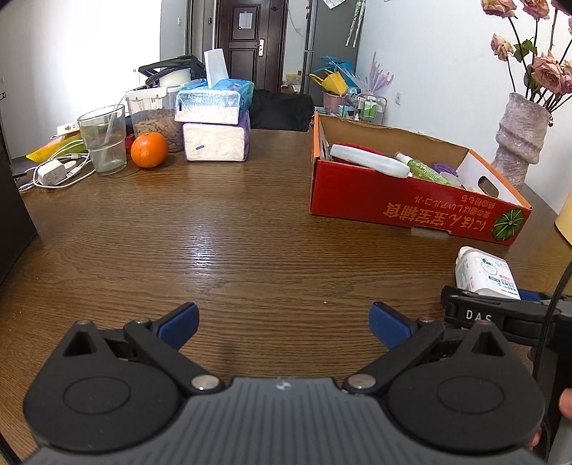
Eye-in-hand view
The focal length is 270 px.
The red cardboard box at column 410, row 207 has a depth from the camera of 287 mm.
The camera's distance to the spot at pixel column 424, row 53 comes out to 1169 mm.
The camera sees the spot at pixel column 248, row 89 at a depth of 409 mm.
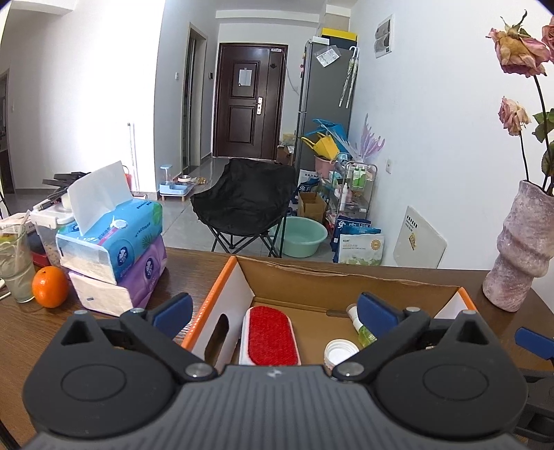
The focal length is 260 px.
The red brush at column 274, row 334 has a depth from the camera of 248 mm.
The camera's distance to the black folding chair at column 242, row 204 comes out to 1571 mm.
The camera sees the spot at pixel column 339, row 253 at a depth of 1577 mm.
